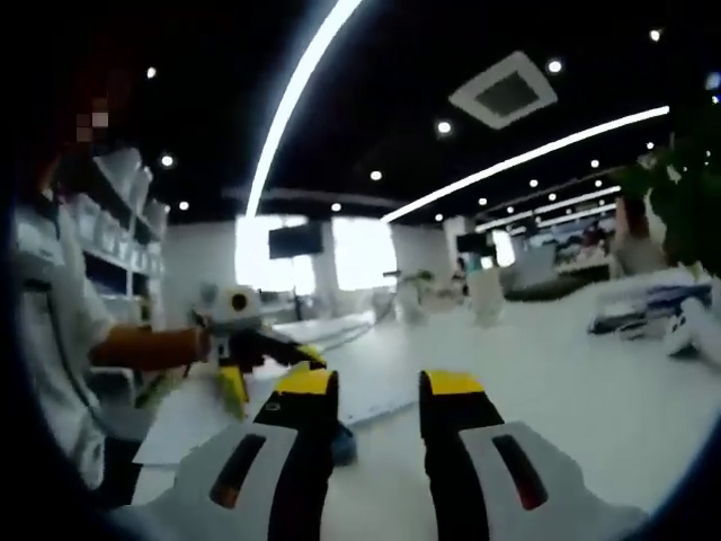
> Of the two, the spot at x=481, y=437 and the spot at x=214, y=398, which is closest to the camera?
the spot at x=481, y=437
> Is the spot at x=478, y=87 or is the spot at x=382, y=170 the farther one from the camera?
the spot at x=382, y=170
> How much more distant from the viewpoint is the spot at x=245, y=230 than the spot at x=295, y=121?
approx. 1.74 meters
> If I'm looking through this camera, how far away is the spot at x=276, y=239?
approx. 2.39 meters
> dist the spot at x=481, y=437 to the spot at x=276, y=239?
approx. 2.59 meters
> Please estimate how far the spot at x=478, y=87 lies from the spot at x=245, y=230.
approx. 4.50 meters
